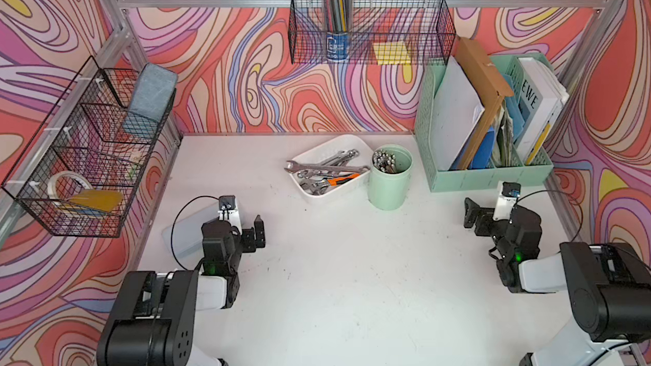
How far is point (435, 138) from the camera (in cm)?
110.8
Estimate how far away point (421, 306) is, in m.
0.879
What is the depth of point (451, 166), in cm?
104.7
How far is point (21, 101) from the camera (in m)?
0.663
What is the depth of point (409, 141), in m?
1.208
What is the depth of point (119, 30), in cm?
93.4
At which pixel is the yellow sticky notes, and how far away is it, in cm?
(393, 51), 92.2 cm
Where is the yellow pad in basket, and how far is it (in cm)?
(104, 200), 68.5 cm
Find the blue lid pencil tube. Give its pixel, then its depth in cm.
(336, 20), 79.3 cm
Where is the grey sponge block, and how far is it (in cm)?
(153, 92), 82.5 cm
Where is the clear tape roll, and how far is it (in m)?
(51, 192), 0.667 m
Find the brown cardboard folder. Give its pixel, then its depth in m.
(493, 91), 0.846 m
